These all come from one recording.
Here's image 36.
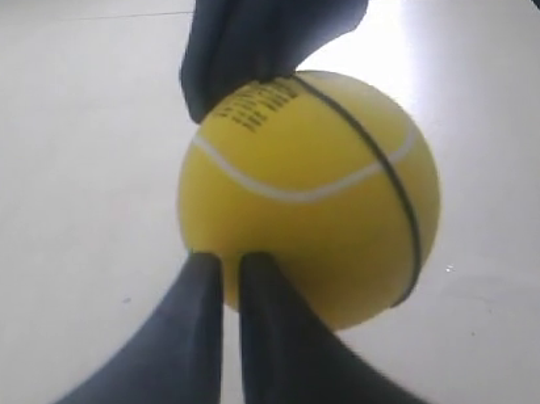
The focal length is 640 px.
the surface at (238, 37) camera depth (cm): 16
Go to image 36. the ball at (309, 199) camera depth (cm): 13
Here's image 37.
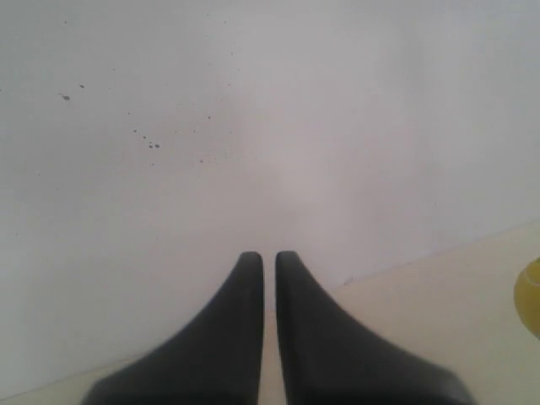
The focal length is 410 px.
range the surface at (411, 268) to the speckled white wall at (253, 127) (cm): 41
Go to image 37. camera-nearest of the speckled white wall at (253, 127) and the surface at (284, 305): surface at (284, 305)
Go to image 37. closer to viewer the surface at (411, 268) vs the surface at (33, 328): surface at (33, 328)
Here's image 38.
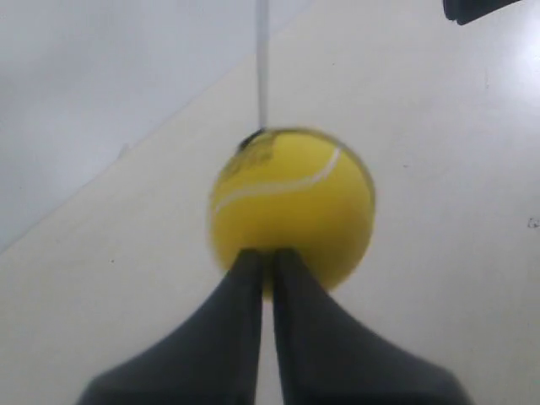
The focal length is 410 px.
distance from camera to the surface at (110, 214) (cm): 49
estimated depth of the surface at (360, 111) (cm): 53
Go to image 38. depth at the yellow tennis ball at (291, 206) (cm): 14
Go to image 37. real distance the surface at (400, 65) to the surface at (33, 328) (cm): 70
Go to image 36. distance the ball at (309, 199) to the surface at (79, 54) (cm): 64
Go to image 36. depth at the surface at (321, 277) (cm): 13
